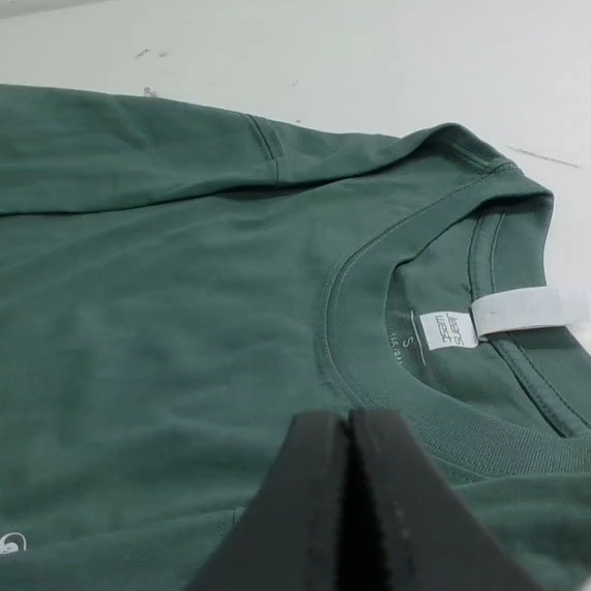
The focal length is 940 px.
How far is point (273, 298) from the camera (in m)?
0.390
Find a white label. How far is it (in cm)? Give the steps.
Location: (447, 325)
Edge pixels: (422, 331), (473, 328)
Size in the image = sqrt((473 - 422)**2 + (331 - 328)**2) = 51 px
Physical size ~ 1.9 cm
Distance = focal length * physical size / size in the image = 940 * 1.9 / 51 = 35.0 cm
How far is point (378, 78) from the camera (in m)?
0.555
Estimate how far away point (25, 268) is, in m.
0.433
